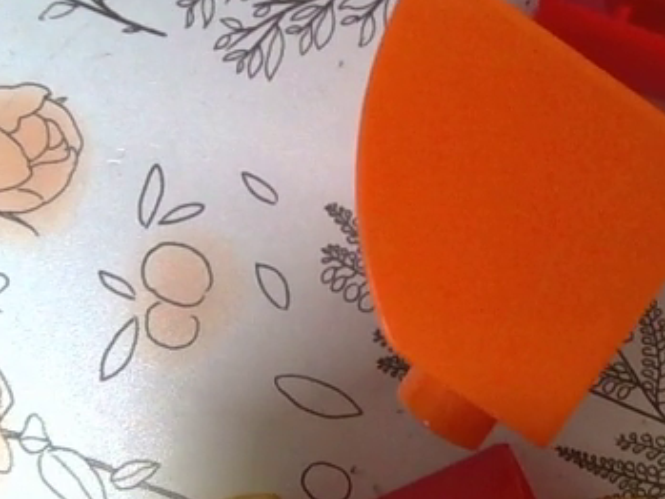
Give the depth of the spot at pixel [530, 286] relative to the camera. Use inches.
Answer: Somewhere near 2.3 in.
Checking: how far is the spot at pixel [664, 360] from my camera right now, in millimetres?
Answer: 89 mm from the camera.
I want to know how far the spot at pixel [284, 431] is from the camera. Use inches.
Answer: About 3.8 in.
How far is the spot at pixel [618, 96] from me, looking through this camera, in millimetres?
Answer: Estimated at 57 mm.
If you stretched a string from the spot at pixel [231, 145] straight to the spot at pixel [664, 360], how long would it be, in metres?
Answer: About 0.060 m apart.
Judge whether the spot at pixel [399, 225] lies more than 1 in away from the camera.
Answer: Yes
